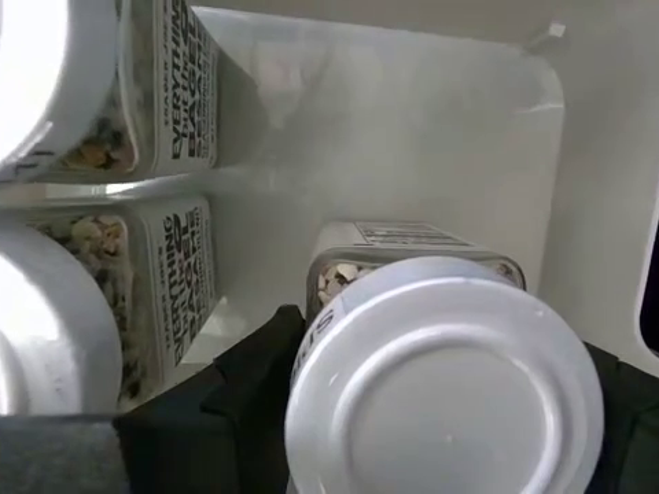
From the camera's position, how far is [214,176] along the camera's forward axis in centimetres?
16.2

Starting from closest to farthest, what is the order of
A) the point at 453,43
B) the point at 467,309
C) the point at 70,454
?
the point at 70,454, the point at 467,309, the point at 453,43

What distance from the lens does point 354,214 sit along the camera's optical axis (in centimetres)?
16.6

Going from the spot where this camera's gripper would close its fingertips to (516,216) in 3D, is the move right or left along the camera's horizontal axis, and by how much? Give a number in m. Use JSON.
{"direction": "right", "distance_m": 0.056}

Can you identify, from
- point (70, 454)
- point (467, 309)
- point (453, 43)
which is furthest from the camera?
point (453, 43)

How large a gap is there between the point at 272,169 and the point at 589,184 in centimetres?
11.6

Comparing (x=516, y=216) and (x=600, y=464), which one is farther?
(x=516, y=216)

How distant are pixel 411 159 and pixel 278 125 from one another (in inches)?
1.96

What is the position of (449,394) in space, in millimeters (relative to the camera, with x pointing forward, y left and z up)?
(61, -17, -21)

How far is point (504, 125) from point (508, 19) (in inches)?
1.43

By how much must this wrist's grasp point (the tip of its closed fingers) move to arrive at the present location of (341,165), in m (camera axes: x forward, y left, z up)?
(0.054, 0.012, 0.050)

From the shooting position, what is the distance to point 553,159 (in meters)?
0.165

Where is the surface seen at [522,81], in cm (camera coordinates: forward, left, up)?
(16.0, -7.1, 6.1)

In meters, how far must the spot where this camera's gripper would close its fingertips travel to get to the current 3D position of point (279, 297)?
0.071

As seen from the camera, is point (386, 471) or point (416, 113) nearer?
point (386, 471)

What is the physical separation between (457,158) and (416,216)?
2.6 centimetres

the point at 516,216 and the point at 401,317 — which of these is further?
the point at 516,216

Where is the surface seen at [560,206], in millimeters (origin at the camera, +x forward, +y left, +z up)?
(165, -89, 16)

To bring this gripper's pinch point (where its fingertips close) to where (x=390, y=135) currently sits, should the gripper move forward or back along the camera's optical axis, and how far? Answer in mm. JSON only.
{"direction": "forward", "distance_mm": 53}

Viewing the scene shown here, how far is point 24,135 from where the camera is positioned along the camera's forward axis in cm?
5.4

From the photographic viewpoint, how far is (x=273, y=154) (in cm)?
16.1

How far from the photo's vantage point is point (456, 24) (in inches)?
6.07

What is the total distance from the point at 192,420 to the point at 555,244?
155mm

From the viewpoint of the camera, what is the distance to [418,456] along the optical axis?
6.4cm

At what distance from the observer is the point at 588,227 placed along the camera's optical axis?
0.155 metres

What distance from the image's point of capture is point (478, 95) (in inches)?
6.30
